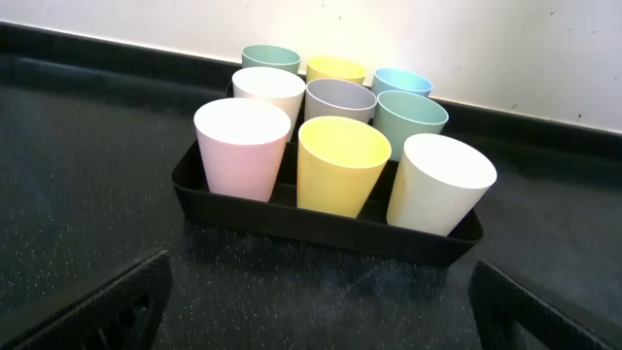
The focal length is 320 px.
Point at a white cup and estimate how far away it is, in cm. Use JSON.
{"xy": [439, 183], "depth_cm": 23.1}
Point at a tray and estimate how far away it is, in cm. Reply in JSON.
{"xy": [321, 231], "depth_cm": 26.6}
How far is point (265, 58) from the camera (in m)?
0.425
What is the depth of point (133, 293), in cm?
7.8
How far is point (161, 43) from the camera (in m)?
0.466
